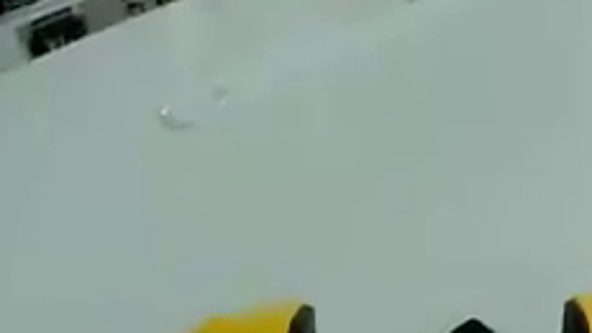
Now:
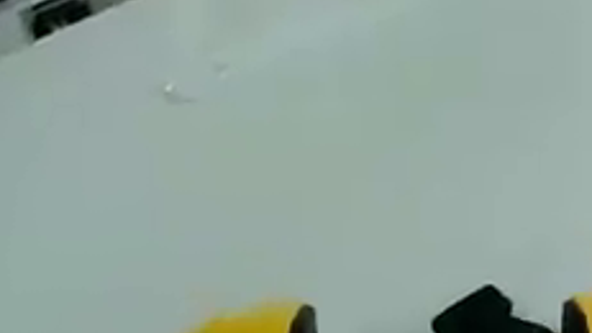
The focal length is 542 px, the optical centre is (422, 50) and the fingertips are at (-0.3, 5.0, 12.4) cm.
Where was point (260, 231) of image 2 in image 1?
[255, 255]
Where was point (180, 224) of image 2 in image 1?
[176, 246]
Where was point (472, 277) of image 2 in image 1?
[459, 311]
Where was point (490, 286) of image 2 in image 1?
[474, 320]
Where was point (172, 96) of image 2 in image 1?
[168, 119]
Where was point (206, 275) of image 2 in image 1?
[203, 295]
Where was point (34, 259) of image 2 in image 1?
[33, 278]
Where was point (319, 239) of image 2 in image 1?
[314, 265]
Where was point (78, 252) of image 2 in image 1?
[76, 271]
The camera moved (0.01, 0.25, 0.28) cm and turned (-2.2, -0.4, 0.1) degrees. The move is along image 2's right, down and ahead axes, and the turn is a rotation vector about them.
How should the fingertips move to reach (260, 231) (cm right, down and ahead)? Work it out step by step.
Match in image 1: (255, 255)
Lens distortion: too large to triangulate
Depth by eye: about 17.0 cm
Right of the camera: about -5.5 cm
Down from the camera: about 6.1 cm
Offset = (right, down, depth) - fingertips = (-5.5, 6.1, 17.0) - (-0.3, 5.0, 12.4) = (-5.2, 1.1, 4.6) cm
Between the fingers? no
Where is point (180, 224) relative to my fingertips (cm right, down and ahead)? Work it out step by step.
Match in image 1: (176, 246)
Lens distortion: too large to triangulate
Depth by eye: about 18.0 cm
Right of the camera: about -9.0 cm
Down from the camera: about 6.5 cm
Offset = (right, down, depth) - fingertips = (-9.0, 6.5, 18.0) - (-0.3, 5.0, 12.4) = (-8.7, 1.5, 5.6) cm
Between the fingers? no
